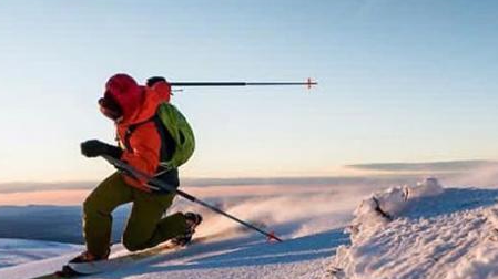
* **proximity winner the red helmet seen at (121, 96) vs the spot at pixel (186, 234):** red helmet seen at (121, 96)
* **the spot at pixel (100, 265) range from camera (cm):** 520.2
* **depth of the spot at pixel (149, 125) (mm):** 5005
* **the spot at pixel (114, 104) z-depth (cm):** 484.6
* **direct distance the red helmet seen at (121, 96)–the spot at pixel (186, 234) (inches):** 48.2
